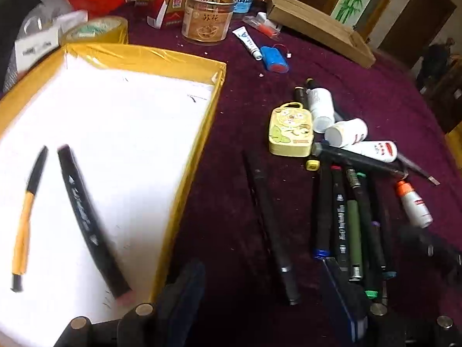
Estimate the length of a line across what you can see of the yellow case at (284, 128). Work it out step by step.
Actual span ≈ 4.8 cm
Edges: (268, 128), (313, 130)
Apparent span = √((313 − 268)² + (130 − 128)²) = 45 px
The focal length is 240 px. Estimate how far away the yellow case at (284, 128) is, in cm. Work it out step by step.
Depth = focal length × actual span / apparent span = 240 × 4.8 / 45 = 25.6 cm
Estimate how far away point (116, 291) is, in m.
0.123
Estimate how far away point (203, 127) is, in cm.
17.7
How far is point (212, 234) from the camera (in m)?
0.188
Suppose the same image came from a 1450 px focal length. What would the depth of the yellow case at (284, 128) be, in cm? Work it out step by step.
Depth = focal length × actual span / apparent span = 1450 × 4.8 / 45 = 154.7 cm
